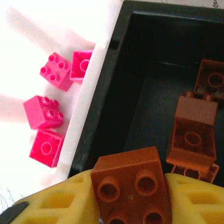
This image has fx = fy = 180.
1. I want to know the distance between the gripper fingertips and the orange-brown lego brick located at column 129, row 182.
0.6 inches
